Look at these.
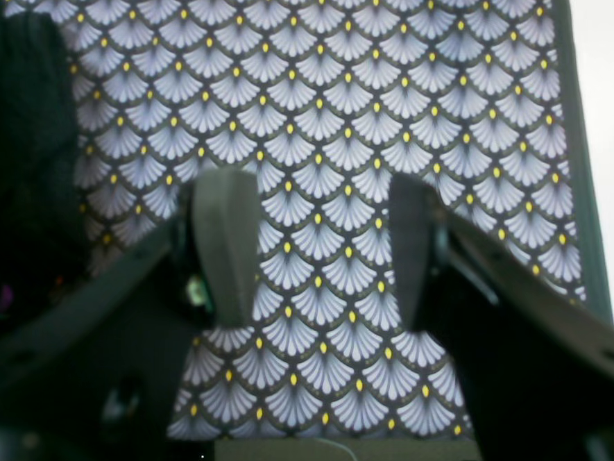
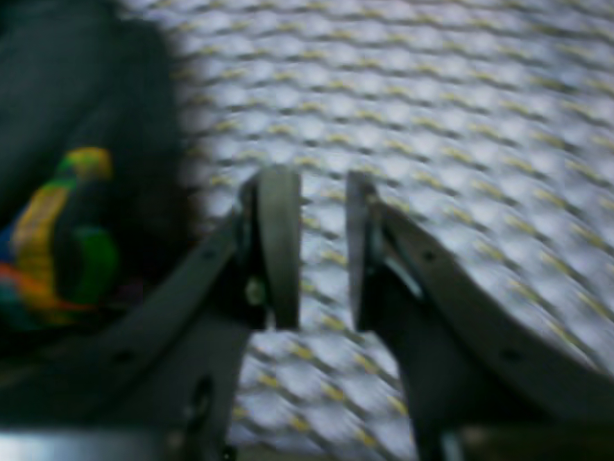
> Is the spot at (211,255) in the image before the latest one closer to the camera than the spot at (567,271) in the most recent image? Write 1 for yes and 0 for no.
1
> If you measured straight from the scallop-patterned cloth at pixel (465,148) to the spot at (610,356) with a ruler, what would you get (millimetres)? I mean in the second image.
about 151 mm
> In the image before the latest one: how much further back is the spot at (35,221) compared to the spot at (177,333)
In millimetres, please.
about 134 mm
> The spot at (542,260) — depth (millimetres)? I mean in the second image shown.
about 231 mm
